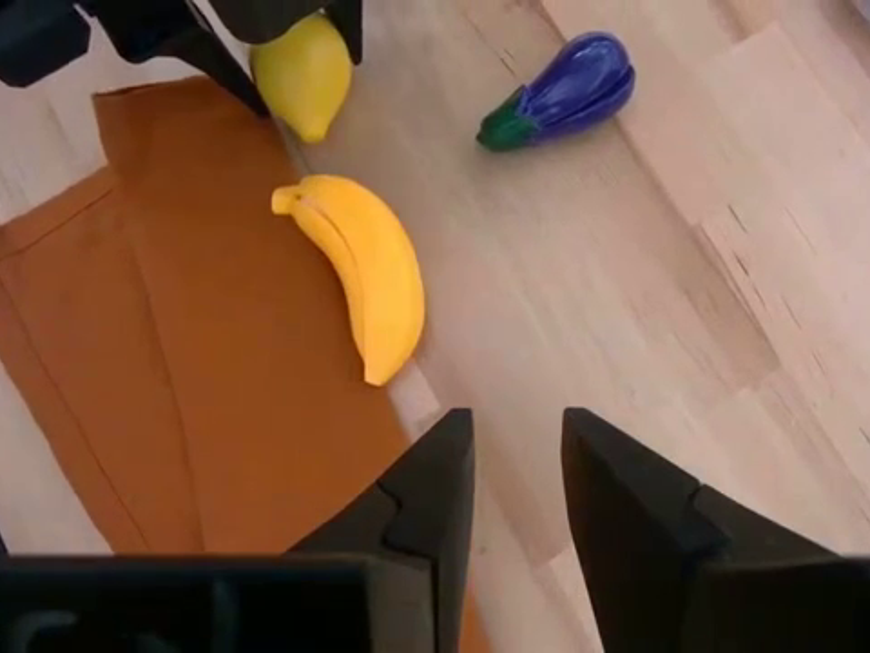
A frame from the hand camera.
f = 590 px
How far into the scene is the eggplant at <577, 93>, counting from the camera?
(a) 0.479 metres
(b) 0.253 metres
(b)
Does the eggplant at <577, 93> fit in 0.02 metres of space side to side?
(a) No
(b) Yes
(a)
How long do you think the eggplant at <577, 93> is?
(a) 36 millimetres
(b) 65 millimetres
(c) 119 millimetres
(b)
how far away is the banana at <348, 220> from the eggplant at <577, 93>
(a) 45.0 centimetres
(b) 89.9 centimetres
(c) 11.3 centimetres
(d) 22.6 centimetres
(c)
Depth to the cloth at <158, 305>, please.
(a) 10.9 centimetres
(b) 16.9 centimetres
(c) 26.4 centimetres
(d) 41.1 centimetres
(c)
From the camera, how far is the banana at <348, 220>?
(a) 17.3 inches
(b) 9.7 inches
(b)
